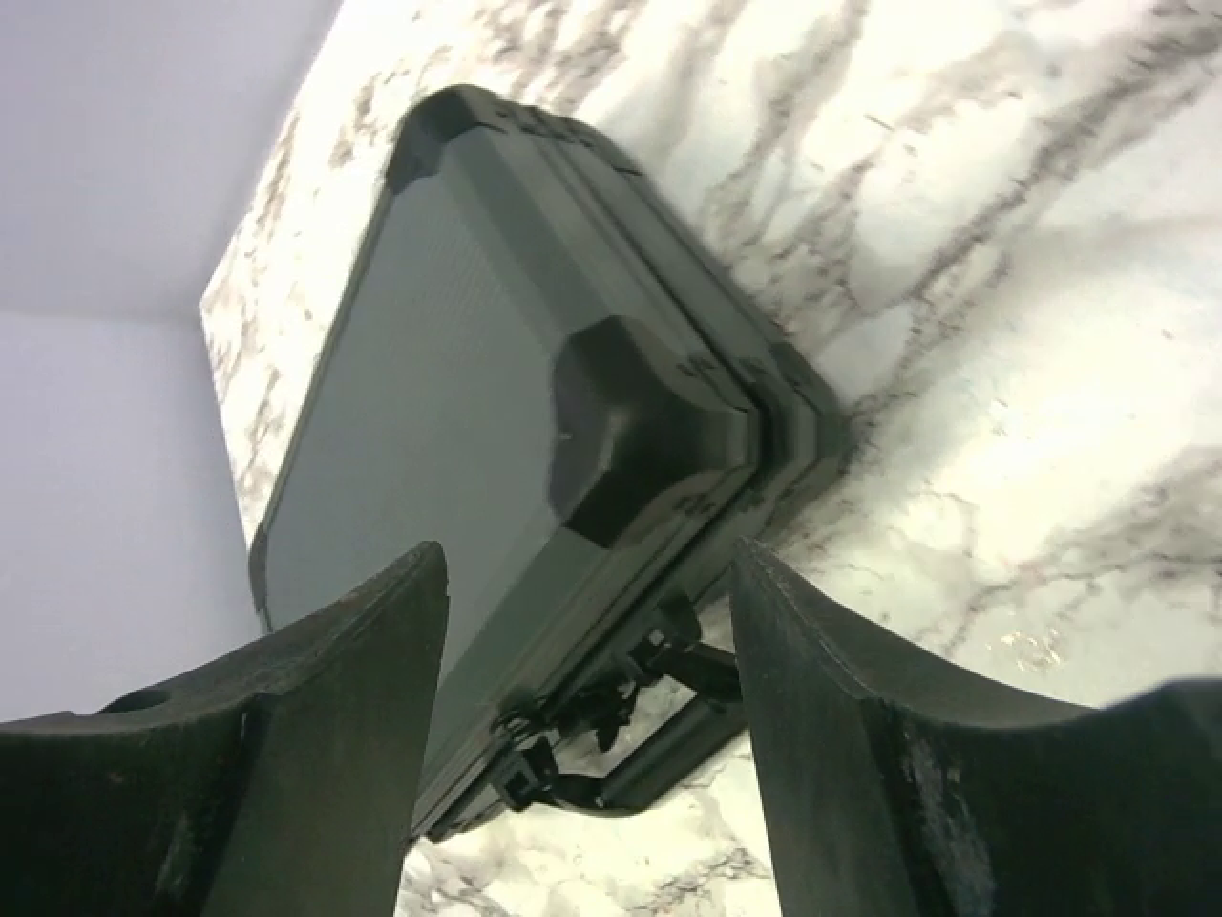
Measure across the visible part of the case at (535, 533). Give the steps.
Actual size ≈ 33.5 cm
Opposite edges: (429, 836), (656, 193)
Size in the image = sqrt((656 - 429)^2 + (836 - 193)^2) = 682 px
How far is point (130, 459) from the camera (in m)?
0.762
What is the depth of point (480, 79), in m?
0.429
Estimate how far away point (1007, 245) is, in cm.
23.8
